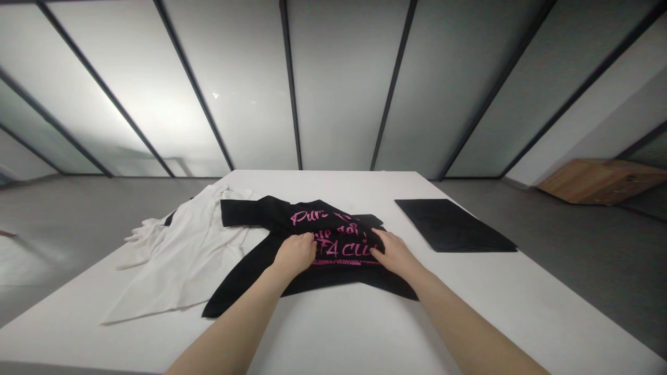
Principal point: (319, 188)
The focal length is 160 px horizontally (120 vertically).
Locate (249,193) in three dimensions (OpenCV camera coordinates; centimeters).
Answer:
(-34.5, 3.2, 80.3)

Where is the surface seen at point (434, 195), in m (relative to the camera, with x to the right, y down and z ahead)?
(0.553, 0.041, 0.777)

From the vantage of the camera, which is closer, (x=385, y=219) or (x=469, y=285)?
(x=469, y=285)

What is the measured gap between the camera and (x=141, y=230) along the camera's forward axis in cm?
56.9

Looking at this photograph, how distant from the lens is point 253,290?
1.042 feet

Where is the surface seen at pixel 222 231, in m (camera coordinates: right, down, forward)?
(-0.326, 0.193, 0.545)

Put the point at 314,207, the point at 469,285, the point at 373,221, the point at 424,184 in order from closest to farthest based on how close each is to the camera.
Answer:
the point at 469,285, the point at 373,221, the point at 314,207, the point at 424,184

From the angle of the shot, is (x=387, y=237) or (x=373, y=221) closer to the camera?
(x=387, y=237)

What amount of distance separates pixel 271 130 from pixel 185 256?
1.948m

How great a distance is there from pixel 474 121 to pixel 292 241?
2.649 meters

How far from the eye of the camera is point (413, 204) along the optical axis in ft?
2.323

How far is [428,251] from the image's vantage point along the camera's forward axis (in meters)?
0.478

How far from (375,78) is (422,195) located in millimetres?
1632

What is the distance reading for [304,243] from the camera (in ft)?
1.369

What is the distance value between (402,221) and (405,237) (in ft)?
0.297

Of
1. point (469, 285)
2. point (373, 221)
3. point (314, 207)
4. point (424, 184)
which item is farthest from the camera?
point (424, 184)

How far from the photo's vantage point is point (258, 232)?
1.816 feet

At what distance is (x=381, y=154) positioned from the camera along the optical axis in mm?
2217

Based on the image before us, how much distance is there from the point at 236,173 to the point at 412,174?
3.597 ft

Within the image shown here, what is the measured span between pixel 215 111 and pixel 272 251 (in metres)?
2.247

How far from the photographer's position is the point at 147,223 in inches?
23.39

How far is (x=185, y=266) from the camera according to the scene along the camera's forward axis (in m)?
0.437
